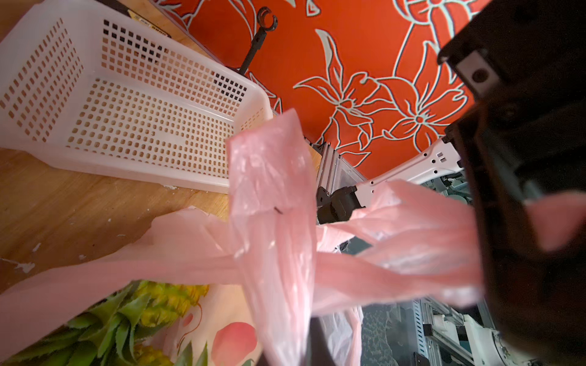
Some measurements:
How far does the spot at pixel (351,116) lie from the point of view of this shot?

690 millimeters.

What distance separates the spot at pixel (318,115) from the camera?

717 millimeters.

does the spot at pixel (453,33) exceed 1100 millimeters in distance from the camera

No.

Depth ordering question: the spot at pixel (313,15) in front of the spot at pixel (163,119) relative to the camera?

No.

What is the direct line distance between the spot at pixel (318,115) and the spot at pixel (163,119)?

469 millimeters.

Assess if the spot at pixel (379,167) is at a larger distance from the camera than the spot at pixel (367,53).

Yes.

